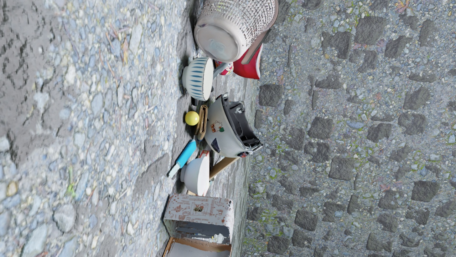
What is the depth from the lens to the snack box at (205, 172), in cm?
114.2
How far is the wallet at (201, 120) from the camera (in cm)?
99.1
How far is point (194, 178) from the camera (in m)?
0.930
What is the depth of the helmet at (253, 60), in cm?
143.2
